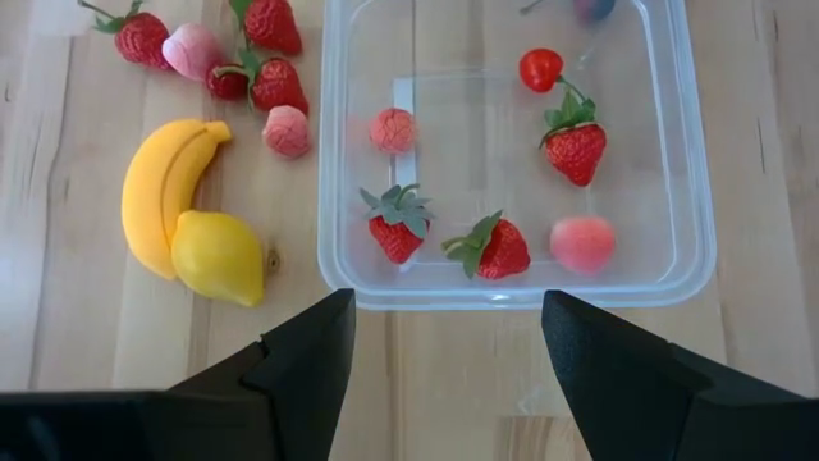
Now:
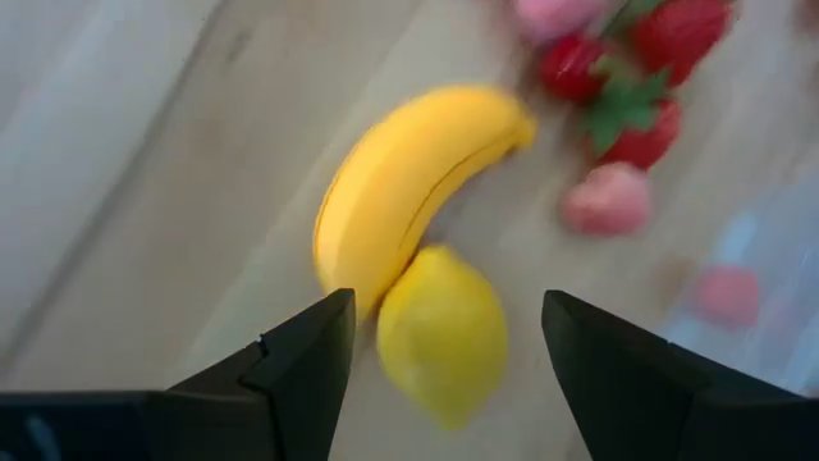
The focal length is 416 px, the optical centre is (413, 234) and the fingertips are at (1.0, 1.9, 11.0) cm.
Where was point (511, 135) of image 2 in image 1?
[201, 134]
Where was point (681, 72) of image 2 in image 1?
[291, 39]
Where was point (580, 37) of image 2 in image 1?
[217, 64]
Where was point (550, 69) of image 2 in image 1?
[212, 89]
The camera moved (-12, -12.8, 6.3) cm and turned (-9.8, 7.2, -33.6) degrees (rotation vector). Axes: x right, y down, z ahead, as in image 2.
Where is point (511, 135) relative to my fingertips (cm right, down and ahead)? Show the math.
Same point in image 1: (201, 134)
Lens distortion: small
With the camera's turn undone = (201, 134) rotated by (9.8, -7.2, 33.6) degrees = (242, -87)
Disparity in x = 242 - 511 = -269 px
Pixels from centre = 242 - 413 = -171 px
Depth = (focal length × move right - pixels from centre × move ahead) / disparity = (416 × (-12) - (-171) × 6.3) / (-269) = (-4992 - (-1077.3)) / (-269) = -3914.7 / (-269) = 14.6 cm
Right of the camera = (x - centre x) × depth / focal length = (511 - 413) × 14.6 / 416 = 3.4 cm
Down from the camera = (y - centre y) × depth / focal length = (135 - 234) × 14.6 / 416 = -3.5 cm
Offset = (right, down, depth) - fingertips = (3.4, -3.5, 14.6) - (1.0, 1.9, 11.0) = (2.4, -5.4, 3.6) cm
Between the fingers? no
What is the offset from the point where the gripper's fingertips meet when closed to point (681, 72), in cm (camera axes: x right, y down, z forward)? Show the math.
Same point in image 1: (291, 39)
Lens distortion: small
With the camera's turn undone = (291, 39) rotated by (9.8, -7.2, 33.6) degrees = (390, -118)
Disparity in x = 390 - 681 = -291 px
Pixels from centre = 390 - 413 = -23 px
Depth = (focal length × move right - pixels from centre × move ahead) / disparity = (416 × (-12) - (-23) × 6.3) / (-291) = (-4992 - (-144.9)) / (-291) = -4847.1 / (-291) = 16.7 cm
Right of the camera ≈ 11.0 cm
Down from the camera ≈ -6.6 cm
Offset = (right, down, depth) - fingertips = (11.0, -6.6, 16.7) - (1.0, 1.9, 11.0) = (10.0, -8.5, 5.7) cm
Between the fingers? no
